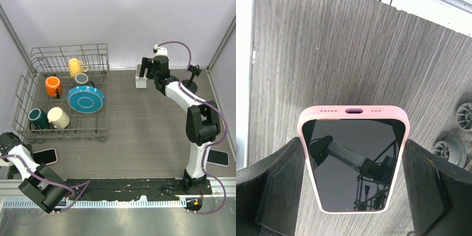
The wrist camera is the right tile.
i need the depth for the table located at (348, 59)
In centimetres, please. Estimated at 15.0 centimetres.
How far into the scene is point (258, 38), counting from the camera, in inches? Looks like 5.2 inches.
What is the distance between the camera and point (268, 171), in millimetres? Approximately 84 millimetres.
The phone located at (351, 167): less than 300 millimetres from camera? Yes.
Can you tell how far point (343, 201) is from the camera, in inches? I'd estimate 7.4 inches.
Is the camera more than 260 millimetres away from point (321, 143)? No.
